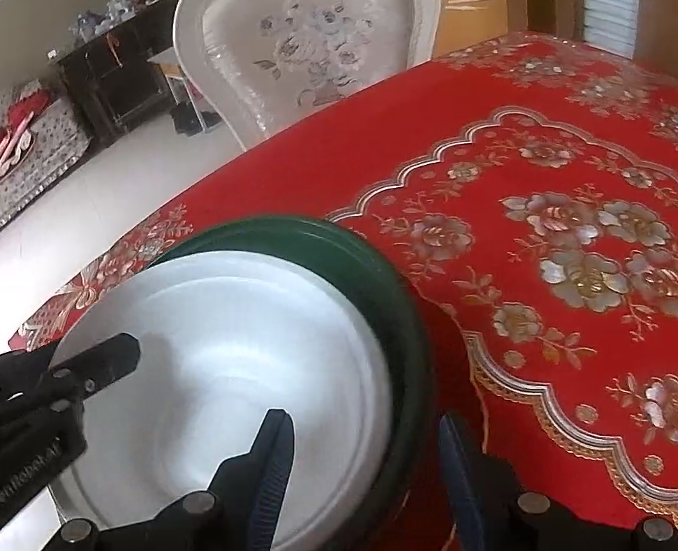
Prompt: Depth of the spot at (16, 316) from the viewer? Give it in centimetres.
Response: about 169.8 centimetres

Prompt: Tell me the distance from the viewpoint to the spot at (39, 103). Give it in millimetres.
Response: about 2486 millimetres

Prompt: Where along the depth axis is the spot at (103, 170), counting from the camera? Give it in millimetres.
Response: about 2475 millimetres

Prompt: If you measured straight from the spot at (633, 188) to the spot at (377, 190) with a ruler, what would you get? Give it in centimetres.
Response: about 21.7 centimetres

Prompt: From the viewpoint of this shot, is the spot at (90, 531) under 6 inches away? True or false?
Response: true

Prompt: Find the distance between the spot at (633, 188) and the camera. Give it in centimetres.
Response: about 28.9 centimetres

